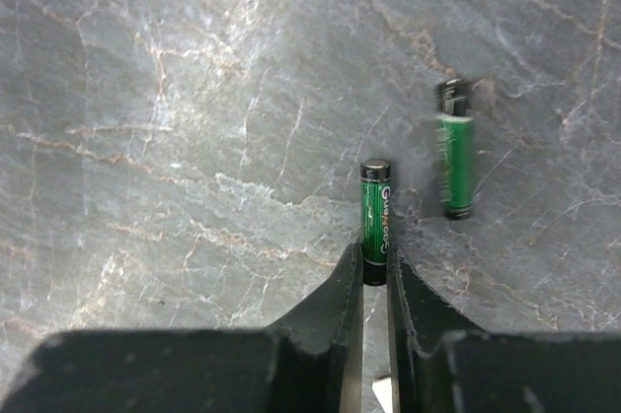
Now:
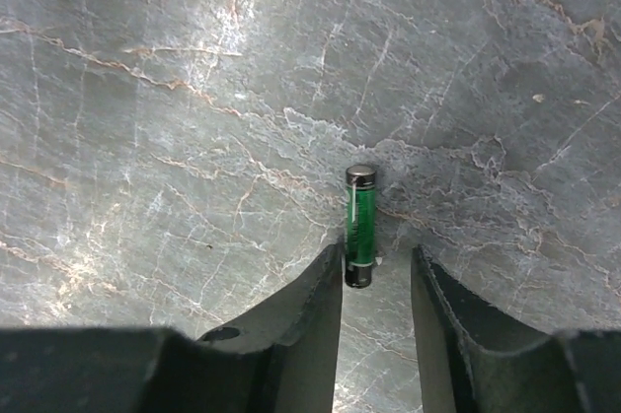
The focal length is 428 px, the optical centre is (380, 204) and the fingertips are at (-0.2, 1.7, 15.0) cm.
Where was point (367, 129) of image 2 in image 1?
[292, 188]
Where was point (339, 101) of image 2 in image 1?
[263, 164]
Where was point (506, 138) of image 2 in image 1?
[421, 188]
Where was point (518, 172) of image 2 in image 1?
[437, 219]
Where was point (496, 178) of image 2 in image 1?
[417, 225]
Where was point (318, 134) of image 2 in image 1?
[248, 195]
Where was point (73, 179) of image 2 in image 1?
[31, 248]
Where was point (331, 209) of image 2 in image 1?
[268, 262]
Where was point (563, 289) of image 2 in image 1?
[497, 324]
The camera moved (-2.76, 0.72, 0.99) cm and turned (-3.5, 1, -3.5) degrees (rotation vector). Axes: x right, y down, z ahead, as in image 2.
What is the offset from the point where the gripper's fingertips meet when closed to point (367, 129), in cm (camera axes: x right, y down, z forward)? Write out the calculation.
Match in image 1: (292, 188)
Lens distortion: small
Without the rotation = (292, 188) rotated by (3.5, -1, 3.5) degrees = (286, 156)
Shift in x = 286 - 367 = -81 px
Pixels from centre = 286 - 380 = -94 px
Depth = (focal length · move right - pixels from centre · move ahead) / shift = (428 · (-2.76) - (-94) · 0.99) / (-81) = (-1181.28 - (-93.06)) / (-81) = -1088.22 / (-81) = 13.4 cm
Right of the camera = (x - centre x) · depth / focal length = (367 - 380) · 13.4 / 428 = -0.4 cm
Down from the camera = (y - centre y) · depth / focal length = (129 - 204) · 13.4 / 428 = -2.3 cm
From the fingertips = (right, down, depth) - fingertips = (-0.4, -2.3, 13.4) - (-0.2, 1.7, 15.0) = (-0.2, -4.0, -1.6) cm
Would closing now pinch that exact spot? no
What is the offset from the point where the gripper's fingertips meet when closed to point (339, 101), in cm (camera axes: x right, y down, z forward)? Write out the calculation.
Match in image 1: (263, 164)
Lens distortion: small
Without the rotation = (263, 164) rotated by (3.5, -1, 3.5) degrees = (257, 130)
Shift in x = 257 - 339 = -82 px
Pixels from centre = 257 - 380 = -123 px
Depth = (focal length · move right - pixels from centre · move ahead) / shift = (428 · (-2.76) - (-123) · 0.99) / (-82) = (-1181.28 - (-121.77)) / (-82) = -1059.51 / (-82) = 12.9 cm
Right of the camera = (x - centre x) · depth / focal length = (339 - 380) · 12.9 / 428 = -1.2 cm
Down from the camera = (y - centre y) · depth / focal length = (101 - 204) · 12.9 / 428 = -3.1 cm
From the fingertips = (right, down, depth) - fingertips = (-1.2, -3.1, 12.9) - (-0.2, 1.7, 15.0) = (-1.0, -4.8, -2.1) cm
Would closing now pinch that exact spot? no
